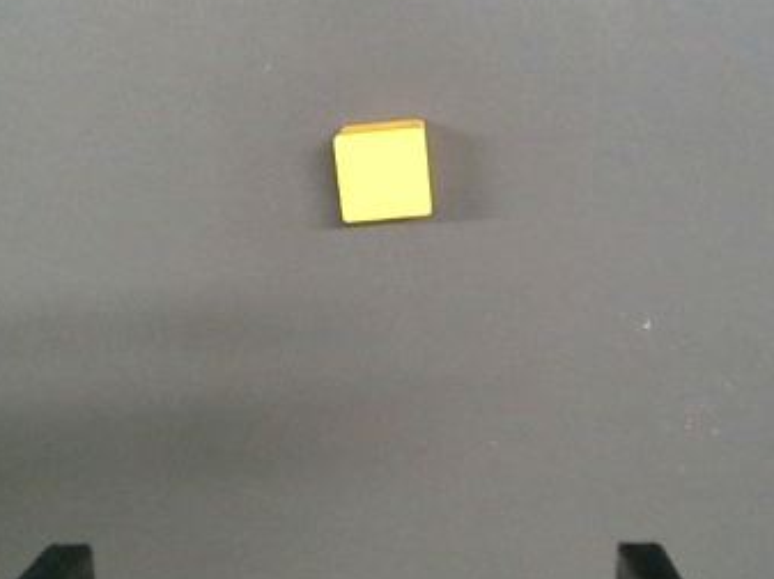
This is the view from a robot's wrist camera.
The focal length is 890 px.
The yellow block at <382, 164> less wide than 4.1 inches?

Yep.

